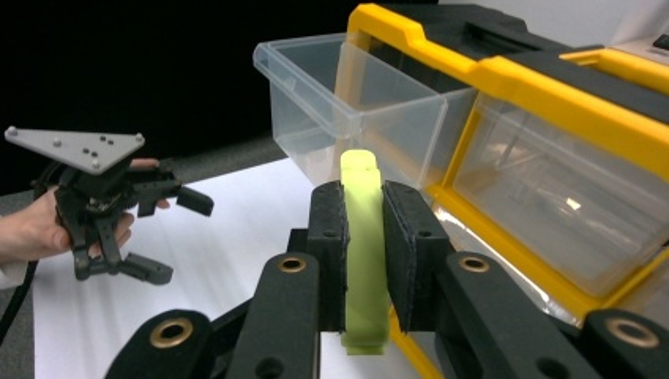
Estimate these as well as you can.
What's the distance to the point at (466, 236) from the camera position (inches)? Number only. 10.4
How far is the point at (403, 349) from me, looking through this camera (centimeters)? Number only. 36.8
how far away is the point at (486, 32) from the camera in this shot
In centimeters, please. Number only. 26.3
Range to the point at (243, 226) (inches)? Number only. 19.6
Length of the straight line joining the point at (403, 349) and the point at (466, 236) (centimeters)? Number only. 17.5
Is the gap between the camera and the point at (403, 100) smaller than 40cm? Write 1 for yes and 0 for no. 1
